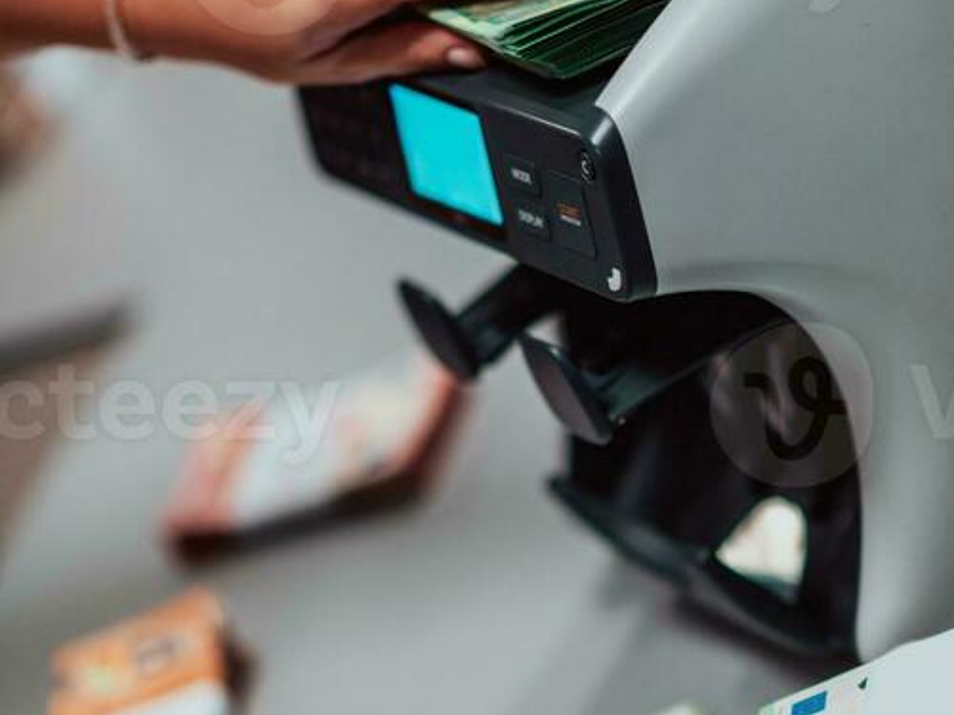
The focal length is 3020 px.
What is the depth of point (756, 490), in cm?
113.4
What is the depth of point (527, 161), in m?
0.987
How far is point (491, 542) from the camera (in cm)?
131.0
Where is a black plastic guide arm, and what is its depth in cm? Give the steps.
Pixel: (642, 359)
Opposite edges: (546, 403), (769, 304)
Apparent size = sqrt((769 - 546)^2 + (403 - 304)^2) = 244 px
Actual size ≈ 8.6 cm
Depth = focal length * actual size / apparent size = 3020 * 8.6 / 244 = 106.4 cm
